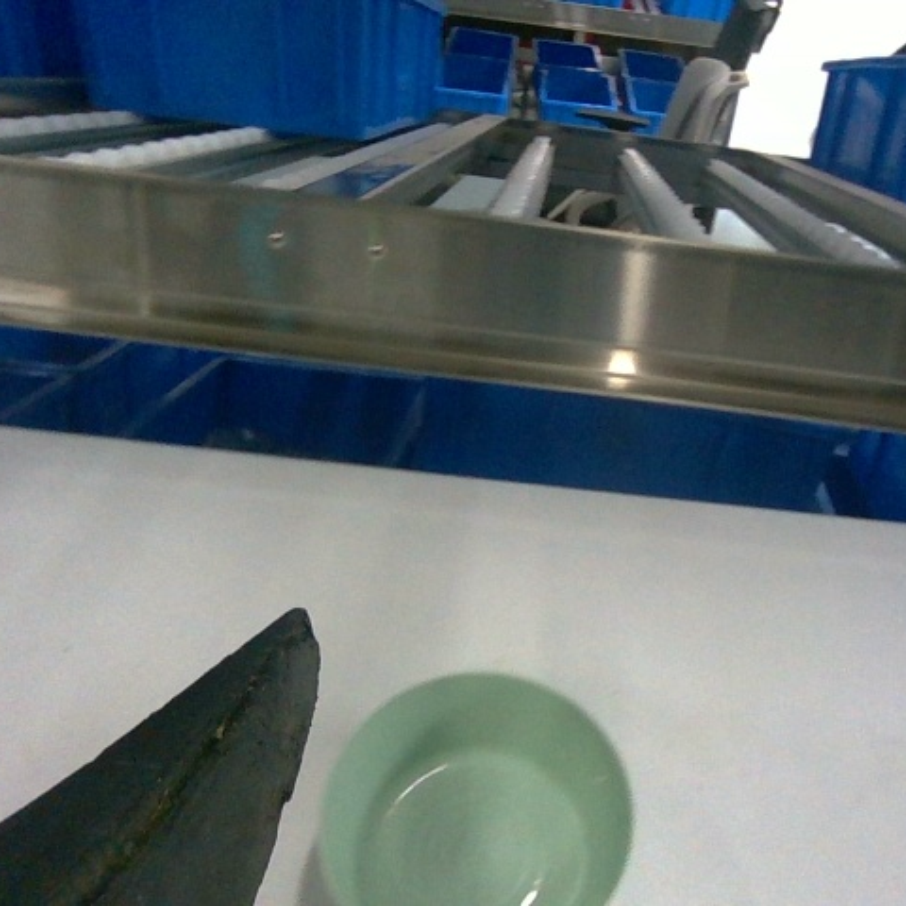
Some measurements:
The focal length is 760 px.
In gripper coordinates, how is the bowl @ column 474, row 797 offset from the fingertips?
2.1 inches left, 8.9 inches down and 5.6 inches forward to get there.
